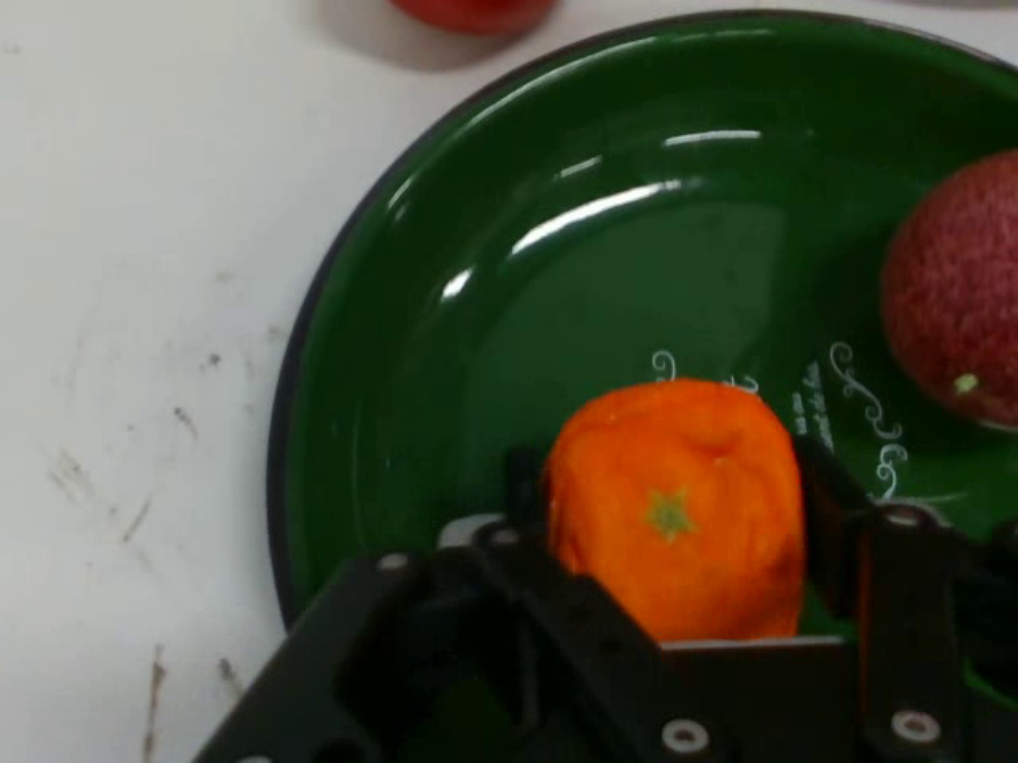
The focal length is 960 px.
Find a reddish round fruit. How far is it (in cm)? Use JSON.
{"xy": [948, 285], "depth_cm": 19.9}
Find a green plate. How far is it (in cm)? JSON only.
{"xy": [673, 199], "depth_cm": 24.7}
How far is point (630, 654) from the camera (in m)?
0.106
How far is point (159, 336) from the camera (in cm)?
24.0
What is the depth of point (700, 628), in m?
0.161
